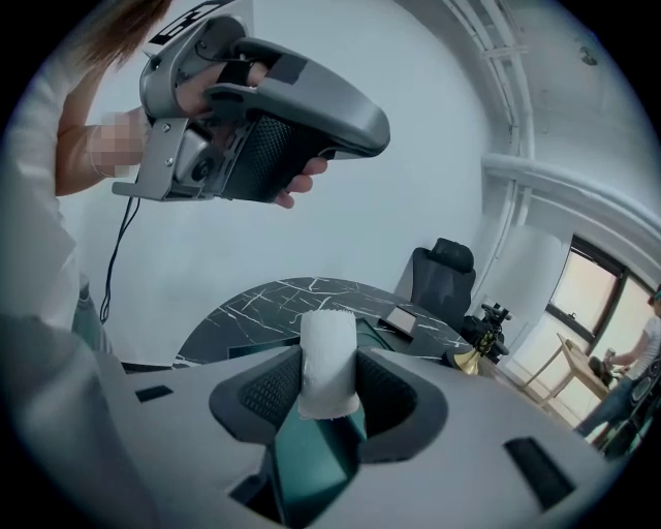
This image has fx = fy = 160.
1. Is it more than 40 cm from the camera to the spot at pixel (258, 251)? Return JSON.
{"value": true}
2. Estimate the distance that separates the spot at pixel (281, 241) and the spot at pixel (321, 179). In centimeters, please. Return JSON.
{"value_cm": 30.4}
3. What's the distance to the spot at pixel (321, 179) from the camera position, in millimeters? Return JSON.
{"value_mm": 584}
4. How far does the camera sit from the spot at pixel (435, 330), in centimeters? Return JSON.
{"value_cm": 46.2}
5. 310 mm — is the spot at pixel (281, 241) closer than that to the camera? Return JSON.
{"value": false}
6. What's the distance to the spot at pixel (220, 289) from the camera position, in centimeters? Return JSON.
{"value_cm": 56.7}
